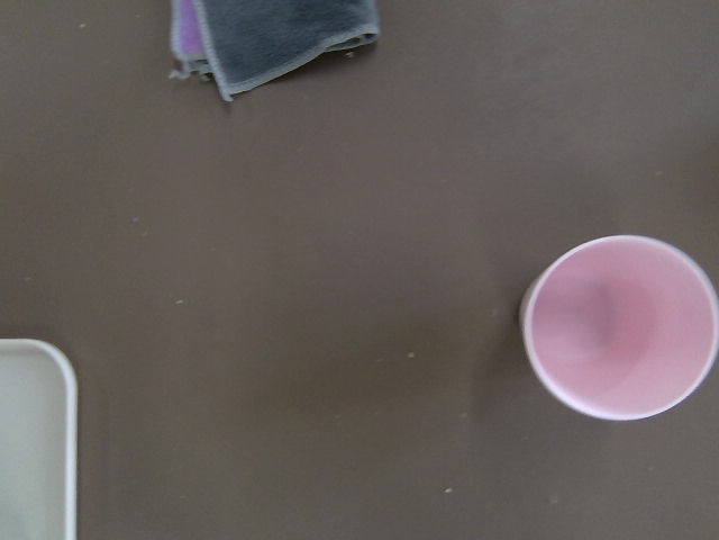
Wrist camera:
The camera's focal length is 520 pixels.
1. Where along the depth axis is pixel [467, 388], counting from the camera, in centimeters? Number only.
30.5
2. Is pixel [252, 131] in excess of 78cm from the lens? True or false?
False.
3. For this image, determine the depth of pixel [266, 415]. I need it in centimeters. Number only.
32.2
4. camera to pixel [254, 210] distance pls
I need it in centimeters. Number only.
32.7
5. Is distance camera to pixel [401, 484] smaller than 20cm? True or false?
False.
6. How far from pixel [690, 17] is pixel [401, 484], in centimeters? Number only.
31.6
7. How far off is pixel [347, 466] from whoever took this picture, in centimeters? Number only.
31.4
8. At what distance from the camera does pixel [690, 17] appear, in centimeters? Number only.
29.3
